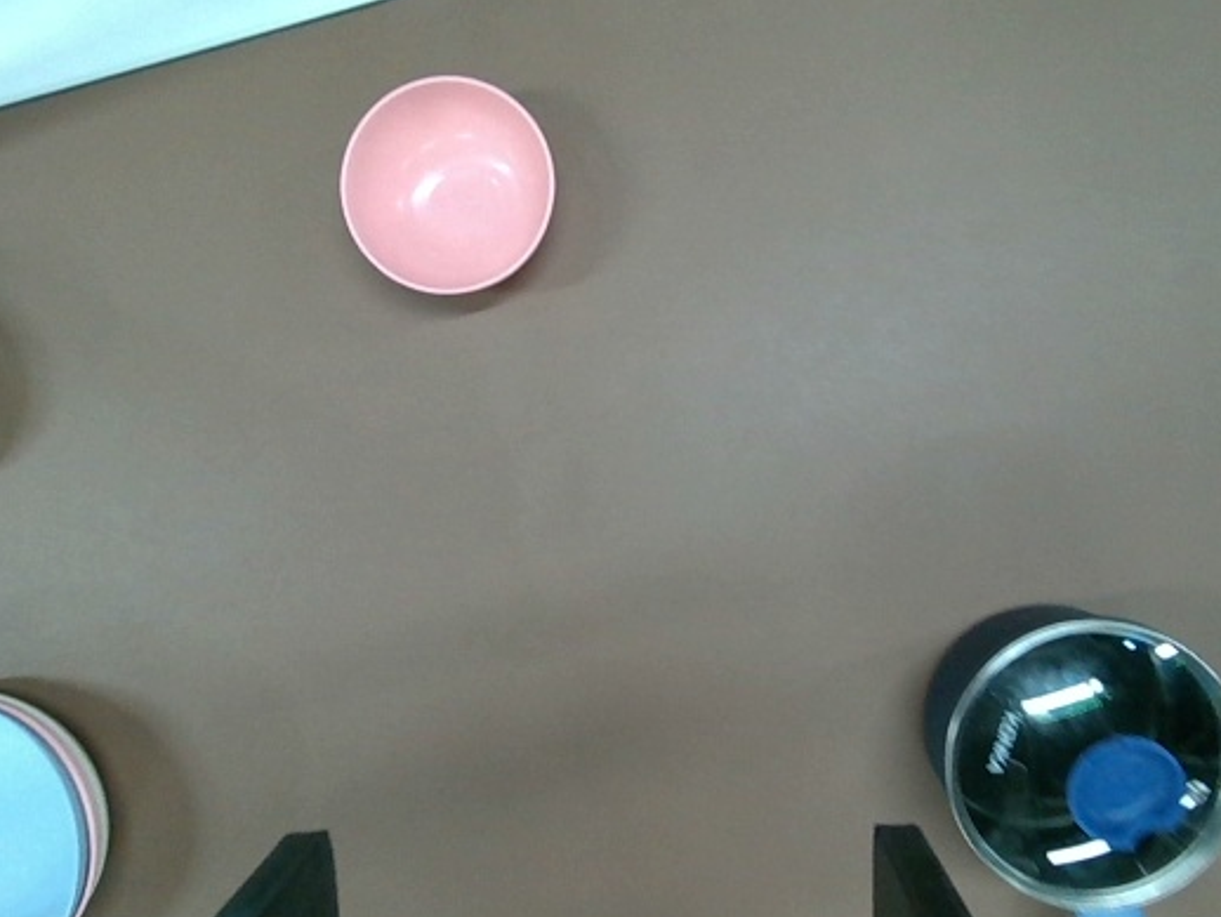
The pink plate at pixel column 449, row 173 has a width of 0.139 m.
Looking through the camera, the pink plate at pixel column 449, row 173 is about 0.618 m away.
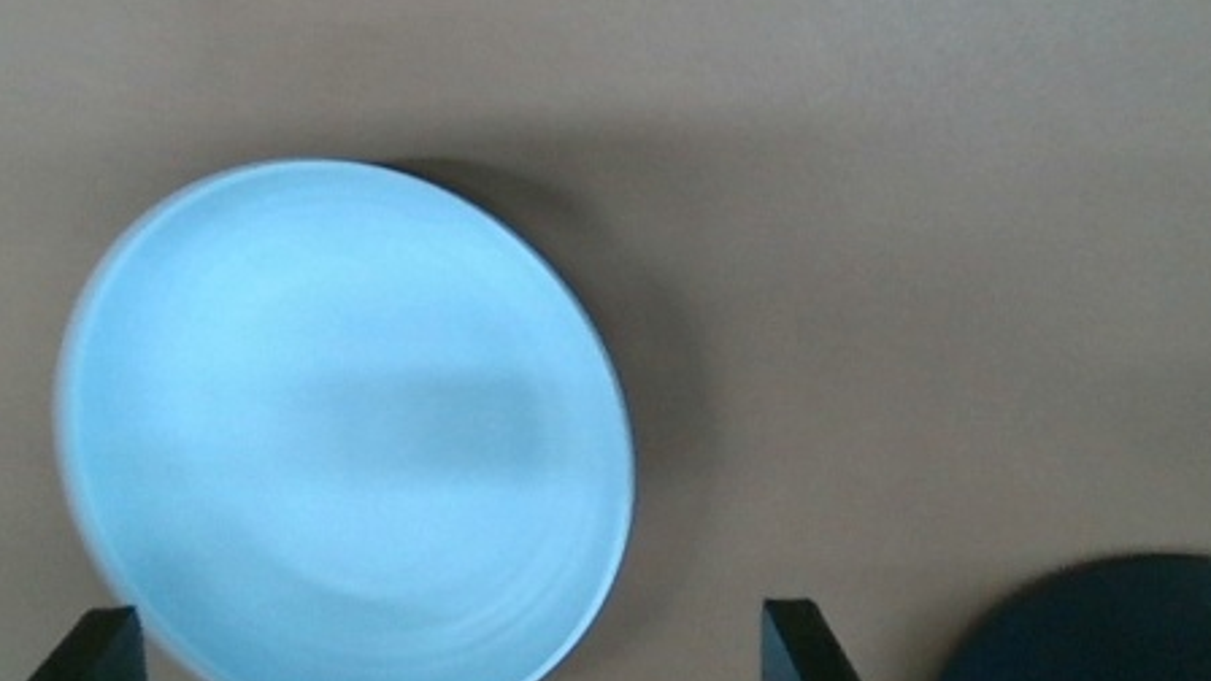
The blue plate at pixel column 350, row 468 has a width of 0.200 m.
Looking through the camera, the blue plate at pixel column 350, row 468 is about 0.370 m away.
